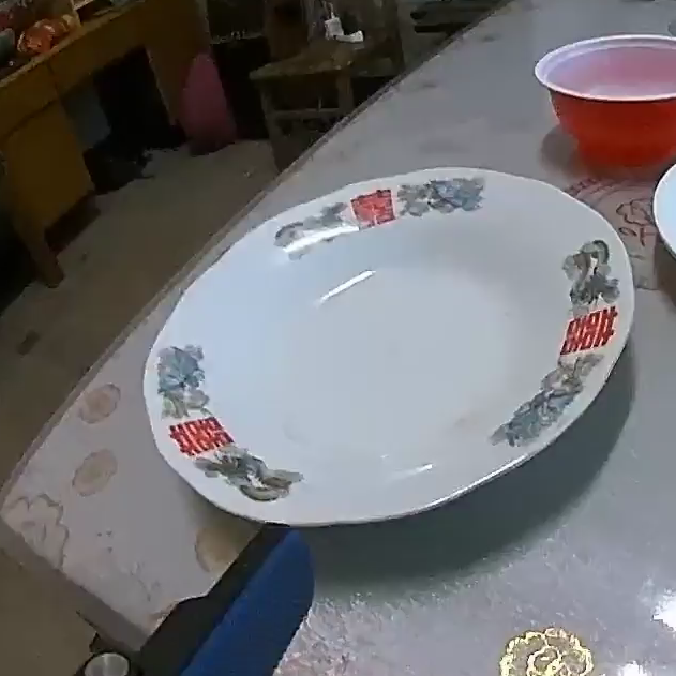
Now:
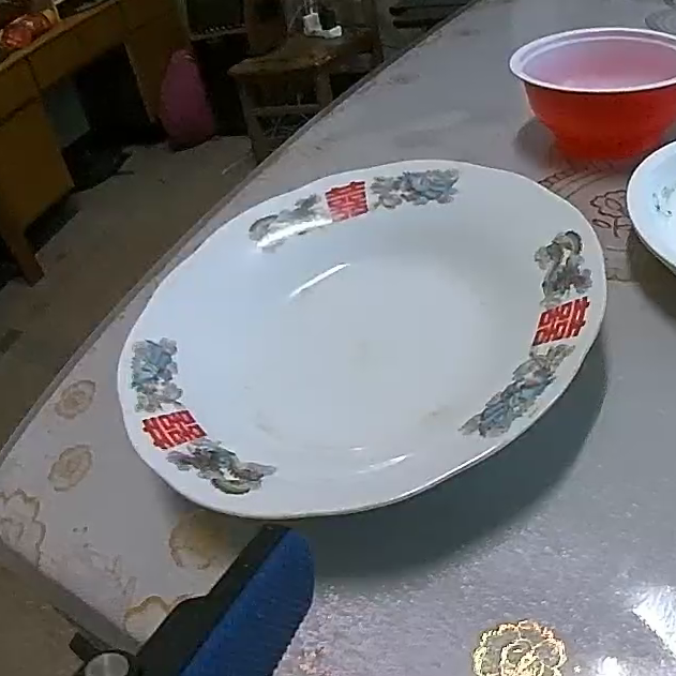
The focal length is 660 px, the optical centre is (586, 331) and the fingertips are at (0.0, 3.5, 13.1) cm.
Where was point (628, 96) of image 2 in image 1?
[653, 104]
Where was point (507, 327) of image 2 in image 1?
[533, 335]
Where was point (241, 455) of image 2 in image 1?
[269, 462]
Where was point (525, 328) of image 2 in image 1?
[553, 337]
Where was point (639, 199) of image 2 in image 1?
[664, 208]
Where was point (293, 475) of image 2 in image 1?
[320, 482]
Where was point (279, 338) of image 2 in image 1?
[306, 345]
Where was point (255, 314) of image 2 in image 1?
[282, 321]
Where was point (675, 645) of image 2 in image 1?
out of view
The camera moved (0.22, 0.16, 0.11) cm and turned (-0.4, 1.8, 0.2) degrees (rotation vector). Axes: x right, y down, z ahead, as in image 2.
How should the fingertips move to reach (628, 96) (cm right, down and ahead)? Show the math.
In image 1: (653, 104)
Lens distortion: small
Without the rotation = (653, 104) rotated by (0.4, -1.8, -0.2) degrees = (631, 99)
Disparity in x = 631 - 628 = 3 px, too small to triangulate
Depth by eye ≈ 33.5 cm
Right of the camera ≈ 2.2 cm
Down from the camera ≈ -12.5 cm
Offset = (right, down, depth) - fingertips = (2.2, -12.5, 33.5) - (0.0, 3.5, 13.1) = (2.2, -16.0, 20.4) cm
If I closed now, would that point be between the fingertips? no
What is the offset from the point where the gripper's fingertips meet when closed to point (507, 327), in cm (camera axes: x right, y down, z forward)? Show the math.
In image 1: (533, 335)
Lens distortion: small
Without the rotation = (533, 335) rotated by (0.4, -1.8, -0.2) degrees = (512, 331)
Disparity in x = 512 - 507 = 5 px, too small to triangulate
Depth by eye ≈ 24.9 cm
Right of the camera = (x - centre x) * depth / focal length = (507 - 586) * 24.9 / 660 = -3.0 cm
Down from the camera = (y - centre y) * depth / focal length = (327 - 331) * 24.9 / 660 = -0.2 cm
Offset = (right, down, depth) - fingertips = (-3.0, -0.2, 24.9) - (0.0, 3.5, 13.1) = (-3.0, -3.7, 11.8) cm
If I closed now, would that point be between the fingertips? no
